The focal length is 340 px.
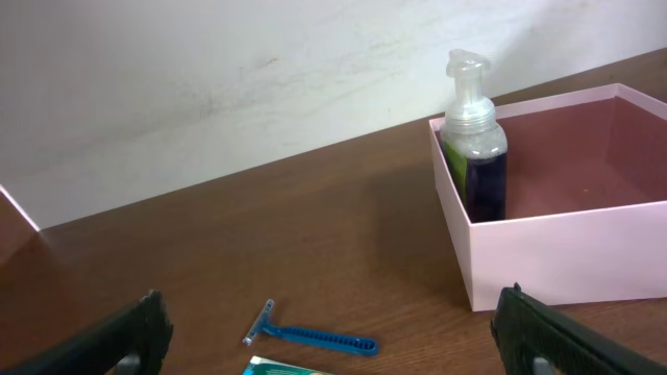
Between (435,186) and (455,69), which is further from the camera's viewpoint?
(435,186)

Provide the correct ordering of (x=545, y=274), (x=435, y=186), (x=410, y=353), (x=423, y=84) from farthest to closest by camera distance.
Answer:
1. (x=423, y=84)
2. (x=435, y=186)
3. (x=410, y=353)
4. (x=545, y=274)

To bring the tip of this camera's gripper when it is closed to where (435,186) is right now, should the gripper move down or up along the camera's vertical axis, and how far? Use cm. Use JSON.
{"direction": "up", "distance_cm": 3.6}

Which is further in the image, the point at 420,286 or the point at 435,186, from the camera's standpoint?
the point at 435,186

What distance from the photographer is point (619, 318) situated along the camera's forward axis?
240mm

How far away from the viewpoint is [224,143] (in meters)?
0.61

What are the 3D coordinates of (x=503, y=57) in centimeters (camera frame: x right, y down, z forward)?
(29.8, -23.1, 59.2)

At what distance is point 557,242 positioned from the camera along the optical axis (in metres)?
0.21

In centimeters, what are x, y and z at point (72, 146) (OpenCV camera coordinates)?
(-46.0, -7.5, 58.7)

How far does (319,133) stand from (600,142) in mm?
413

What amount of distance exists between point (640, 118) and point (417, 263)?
0.26 metres

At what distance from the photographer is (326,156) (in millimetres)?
595

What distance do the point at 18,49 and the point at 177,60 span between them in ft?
0.76

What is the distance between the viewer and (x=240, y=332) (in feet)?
1.04

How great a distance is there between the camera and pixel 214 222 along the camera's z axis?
0.51 m

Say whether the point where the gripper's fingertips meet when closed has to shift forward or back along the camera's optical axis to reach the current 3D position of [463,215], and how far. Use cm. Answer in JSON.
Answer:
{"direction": "forward", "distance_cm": 15.3}

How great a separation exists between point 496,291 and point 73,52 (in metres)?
0.66

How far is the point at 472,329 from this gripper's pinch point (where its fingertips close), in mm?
212

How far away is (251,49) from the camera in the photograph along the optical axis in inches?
21.39

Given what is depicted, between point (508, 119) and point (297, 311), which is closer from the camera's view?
point (297, 311)

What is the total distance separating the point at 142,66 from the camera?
0.54 meters

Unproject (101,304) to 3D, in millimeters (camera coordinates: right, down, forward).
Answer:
(-282, 140, 406)

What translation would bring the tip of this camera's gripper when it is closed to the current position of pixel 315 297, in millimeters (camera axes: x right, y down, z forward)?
(-18, 73, 236)

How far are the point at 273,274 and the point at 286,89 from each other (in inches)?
13.20

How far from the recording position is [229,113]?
0.59 meters

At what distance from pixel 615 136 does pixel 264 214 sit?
43.3cm

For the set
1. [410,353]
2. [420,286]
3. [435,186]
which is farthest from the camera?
[435,186]
